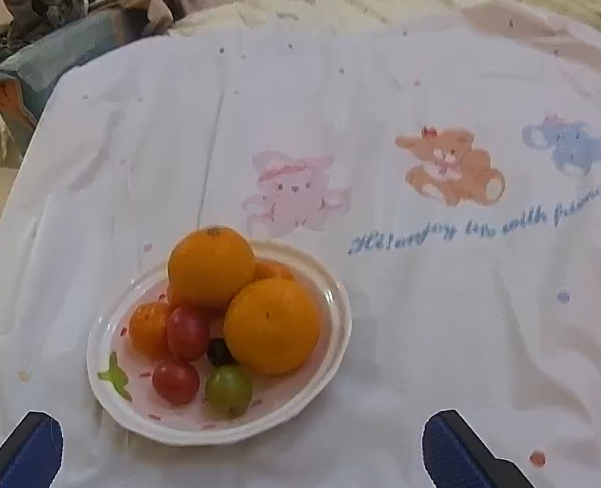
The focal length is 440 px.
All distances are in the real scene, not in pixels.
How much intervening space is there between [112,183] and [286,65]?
1.202 feet

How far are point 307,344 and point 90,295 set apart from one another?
0.721 feet

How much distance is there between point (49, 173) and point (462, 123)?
520 millimetres

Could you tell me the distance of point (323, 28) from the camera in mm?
885

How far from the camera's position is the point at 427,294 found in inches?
12.61

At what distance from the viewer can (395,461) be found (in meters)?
0.229

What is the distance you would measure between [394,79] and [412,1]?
536mm

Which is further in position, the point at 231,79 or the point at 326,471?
the point at 231,79

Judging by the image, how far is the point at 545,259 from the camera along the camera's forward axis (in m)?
0.322

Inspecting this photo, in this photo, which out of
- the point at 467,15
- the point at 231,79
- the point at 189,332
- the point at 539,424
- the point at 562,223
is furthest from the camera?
the point at 467,15

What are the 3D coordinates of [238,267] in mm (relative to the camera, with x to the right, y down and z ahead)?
(-43, 16, 302)

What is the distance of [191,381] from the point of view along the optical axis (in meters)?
0.284

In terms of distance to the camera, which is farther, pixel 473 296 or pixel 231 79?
pixel 231 79

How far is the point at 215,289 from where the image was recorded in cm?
29.7

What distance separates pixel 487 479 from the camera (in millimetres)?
75

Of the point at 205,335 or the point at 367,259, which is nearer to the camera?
the point at 205,335

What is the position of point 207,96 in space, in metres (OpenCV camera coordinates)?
(-0.139, -0.233, 0.655)

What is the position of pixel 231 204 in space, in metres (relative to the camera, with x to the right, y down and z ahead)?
(-0.071, -0.041, 0.454)

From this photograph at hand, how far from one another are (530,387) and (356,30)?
81.2cm

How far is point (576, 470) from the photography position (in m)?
0.196

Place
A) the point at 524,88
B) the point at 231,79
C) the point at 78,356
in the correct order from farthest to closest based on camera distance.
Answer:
1. the point at 231,79
2. the point at 524,88
3. the point at 78,356

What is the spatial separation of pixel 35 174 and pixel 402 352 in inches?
19.40

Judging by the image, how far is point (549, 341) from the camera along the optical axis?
267 mm
